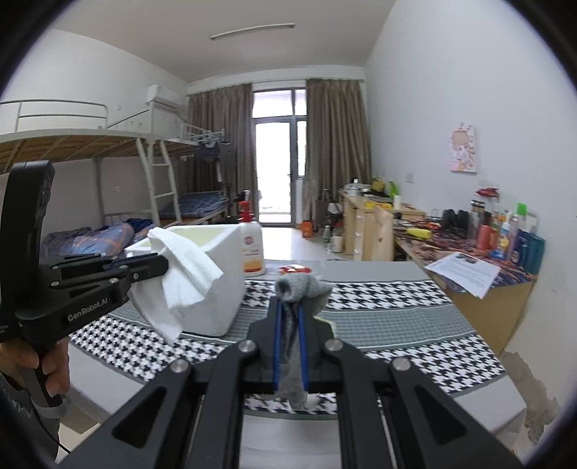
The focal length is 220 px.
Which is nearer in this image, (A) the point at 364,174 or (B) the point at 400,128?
(B) the point at 400,128

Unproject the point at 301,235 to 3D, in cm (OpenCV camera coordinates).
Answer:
(20.3, -16.9, 358.9)

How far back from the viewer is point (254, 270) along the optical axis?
1.904 feet

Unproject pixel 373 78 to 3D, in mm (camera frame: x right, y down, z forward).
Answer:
(1331, -2660, 2569)

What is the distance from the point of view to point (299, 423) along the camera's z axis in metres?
0.202

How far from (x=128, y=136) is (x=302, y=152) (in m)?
2.942

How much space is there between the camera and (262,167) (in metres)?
3.868

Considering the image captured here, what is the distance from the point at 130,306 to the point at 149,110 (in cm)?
211.1

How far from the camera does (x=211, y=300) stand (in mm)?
325

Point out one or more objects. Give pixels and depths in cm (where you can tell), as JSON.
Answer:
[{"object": "cluttered desk", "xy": [469, 245], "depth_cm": 77.7}, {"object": "lotion pump bottle", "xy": [252, 249], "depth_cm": 56.2}, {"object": "foam box", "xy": [224, 281]}, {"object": "red packet", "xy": [296, 269]}, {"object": "grey sock", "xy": [301, 287], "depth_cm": 11.2}]

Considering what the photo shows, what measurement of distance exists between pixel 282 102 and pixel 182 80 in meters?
2.117

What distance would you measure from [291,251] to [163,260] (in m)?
2.703

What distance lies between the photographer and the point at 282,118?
139.74 inches

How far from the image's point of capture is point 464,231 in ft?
2.984

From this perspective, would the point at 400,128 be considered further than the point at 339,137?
No

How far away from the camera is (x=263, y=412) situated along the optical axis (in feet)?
0.713

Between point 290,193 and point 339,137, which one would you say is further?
point 290,193

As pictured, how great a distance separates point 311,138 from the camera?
342.9 centimetres
